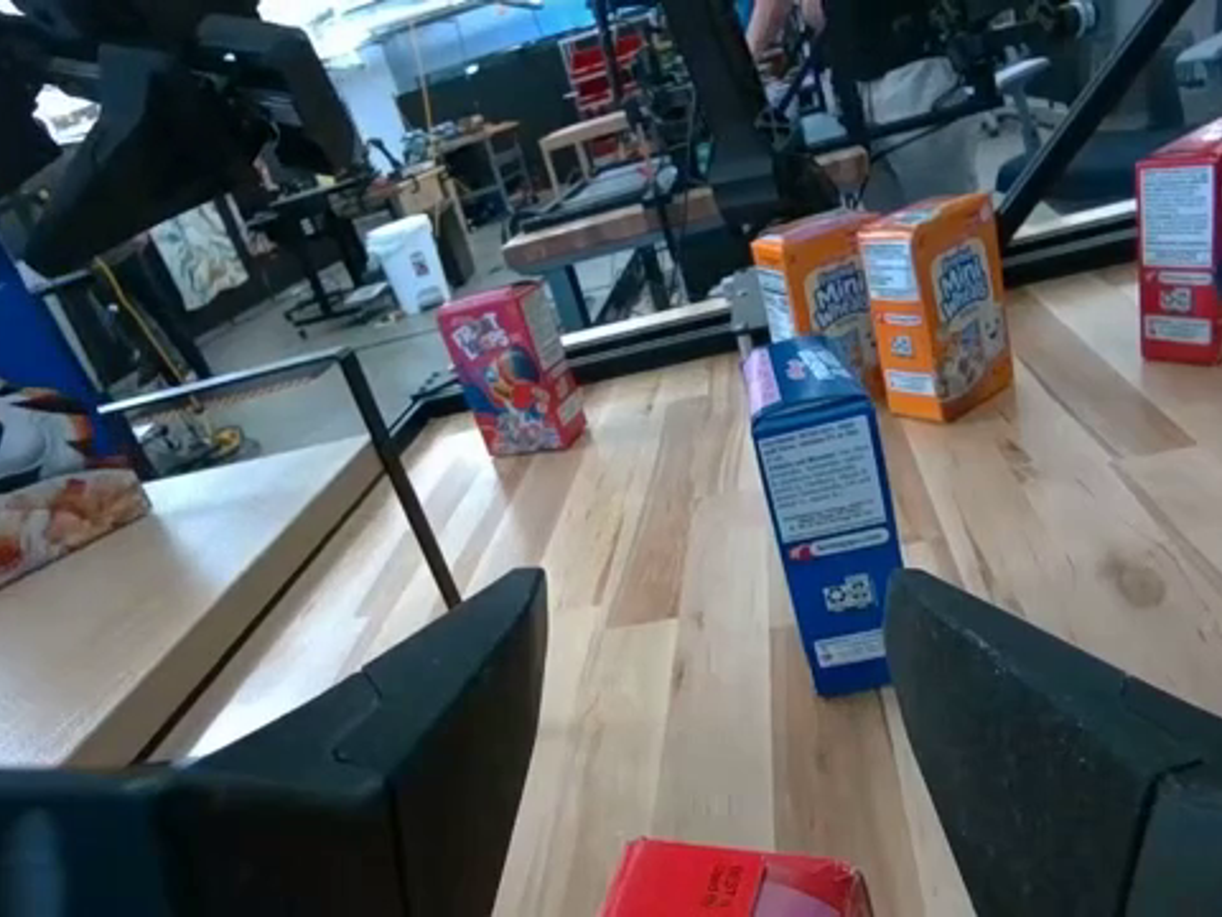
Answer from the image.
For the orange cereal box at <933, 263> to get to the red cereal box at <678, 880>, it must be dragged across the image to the left.
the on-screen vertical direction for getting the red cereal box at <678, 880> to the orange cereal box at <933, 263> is up
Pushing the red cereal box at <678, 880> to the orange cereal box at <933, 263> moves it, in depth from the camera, farther
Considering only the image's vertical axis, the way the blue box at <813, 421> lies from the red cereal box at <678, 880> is up.
